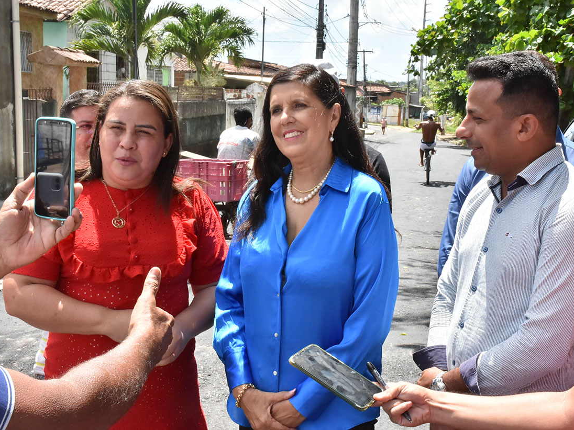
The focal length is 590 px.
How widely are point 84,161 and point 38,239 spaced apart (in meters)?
0.89

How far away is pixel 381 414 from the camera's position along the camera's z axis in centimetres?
395

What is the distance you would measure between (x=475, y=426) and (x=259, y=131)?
5.18ft

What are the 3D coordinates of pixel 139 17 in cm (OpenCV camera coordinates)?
(-456, -612, 1816)

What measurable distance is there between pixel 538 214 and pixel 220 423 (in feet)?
8.22

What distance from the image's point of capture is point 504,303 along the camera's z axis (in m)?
2.07

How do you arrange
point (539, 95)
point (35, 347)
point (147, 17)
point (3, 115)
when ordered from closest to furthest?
point (539, 95), point (35, 347), point (3, 115), point (147, 17)

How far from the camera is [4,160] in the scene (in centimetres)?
1053

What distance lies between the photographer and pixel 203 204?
8.35ft

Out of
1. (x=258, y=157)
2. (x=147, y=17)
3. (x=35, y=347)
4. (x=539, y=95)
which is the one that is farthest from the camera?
(x=147, y=17)

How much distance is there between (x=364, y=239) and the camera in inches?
88.4

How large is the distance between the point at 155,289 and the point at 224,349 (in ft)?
2.05

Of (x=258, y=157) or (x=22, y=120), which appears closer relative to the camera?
(x=258, y=157)

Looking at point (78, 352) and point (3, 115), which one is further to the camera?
point (3, 115)

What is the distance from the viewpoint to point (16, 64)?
420 inches

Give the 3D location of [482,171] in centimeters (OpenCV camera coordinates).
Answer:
(113, -25, 341)

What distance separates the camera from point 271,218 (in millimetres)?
2443

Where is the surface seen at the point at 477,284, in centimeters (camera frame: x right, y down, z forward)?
(70, 26, 217)

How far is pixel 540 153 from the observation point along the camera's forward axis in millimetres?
2161

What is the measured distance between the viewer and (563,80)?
9.21 metres

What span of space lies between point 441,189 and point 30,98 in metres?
9.47

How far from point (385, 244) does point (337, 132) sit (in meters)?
0.59

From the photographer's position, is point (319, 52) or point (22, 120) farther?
point (319, 52)
